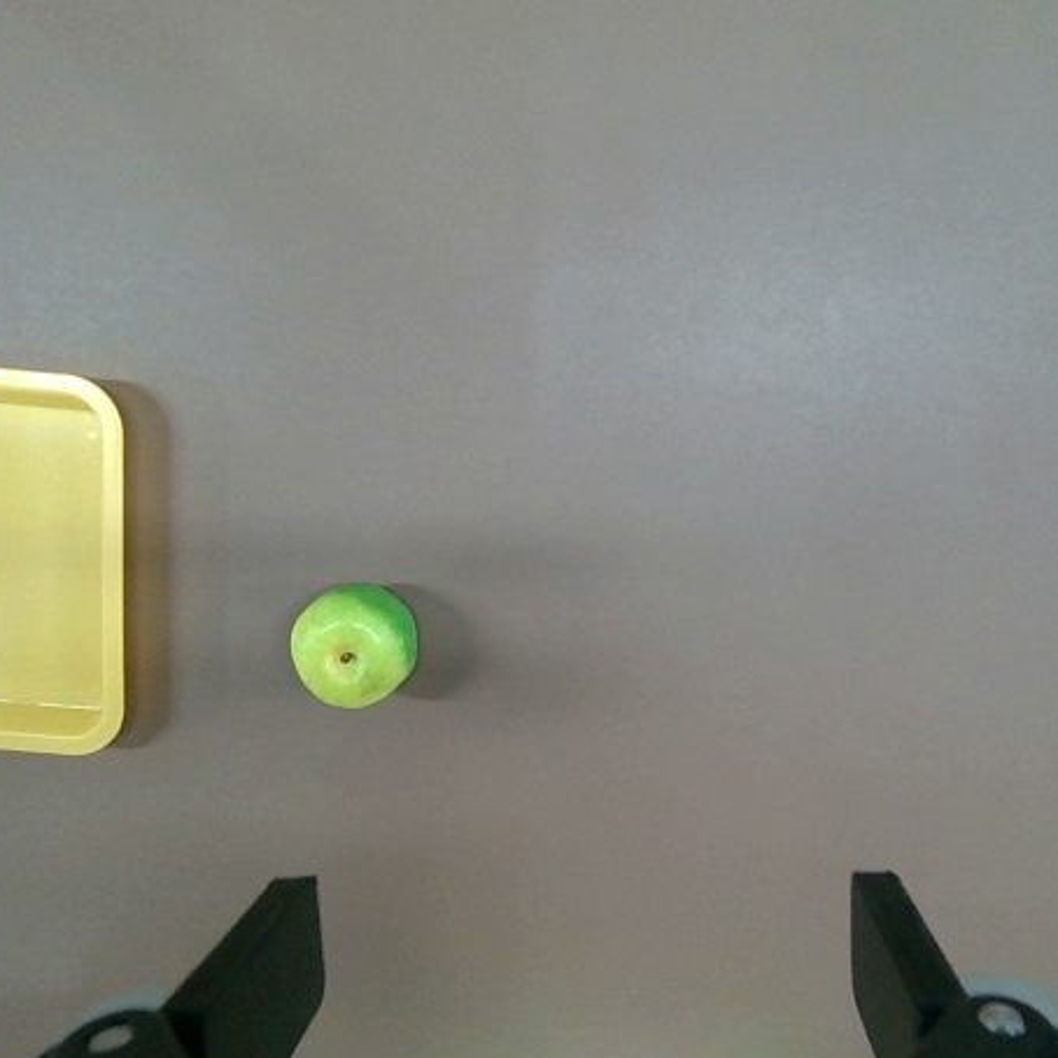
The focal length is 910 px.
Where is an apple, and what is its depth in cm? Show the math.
Location: (355, 646)
Edges: (298, 674), (412, 617)
Size in pixels = √((412 − 298)² + (674 − 617)²) = 127 px
Physical size ≈ 8.1 cm
Distance from the camera = focal length × physical size ÷ size in pixels = 910 × 8.1 ÷ 127 = 58.0 cm
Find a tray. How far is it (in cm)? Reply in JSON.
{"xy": [101, 562], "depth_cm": 60.6}
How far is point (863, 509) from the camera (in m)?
0.628
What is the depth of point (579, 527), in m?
0.631
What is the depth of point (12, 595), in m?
0.639
